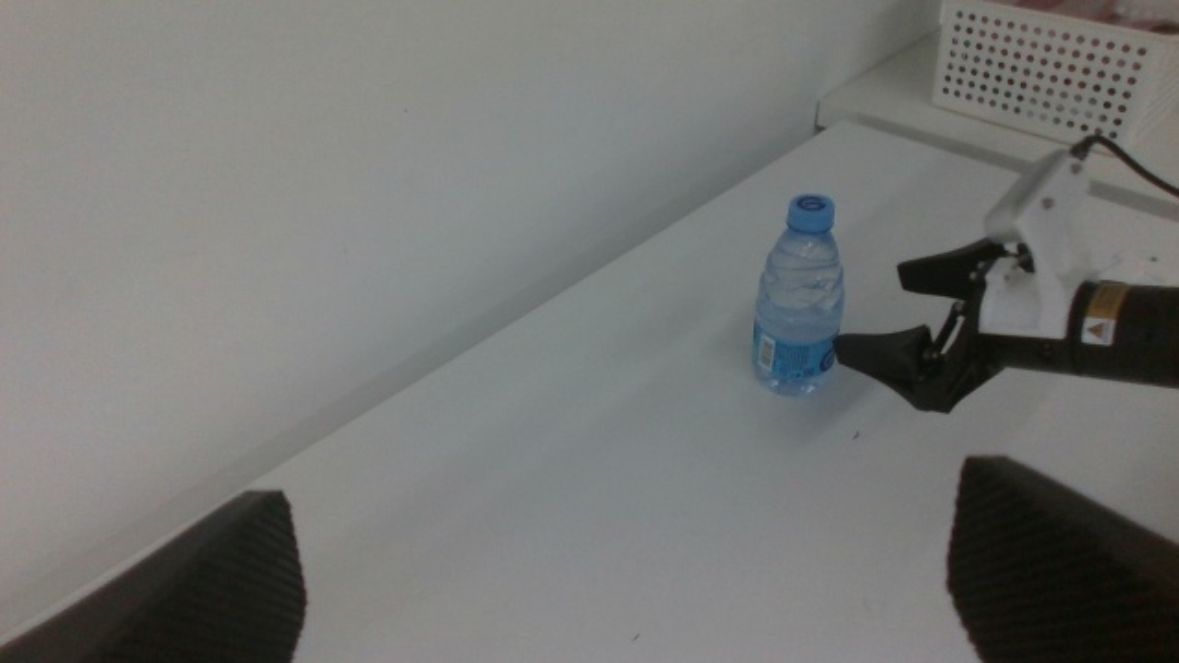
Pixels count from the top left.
Taking the bottle as reference, the white perforated basket at (1062,76) appears on the right side in the photo.
The vertical direction in the picture that takes the bottle to the white perforated basket at (1062,76) is up.
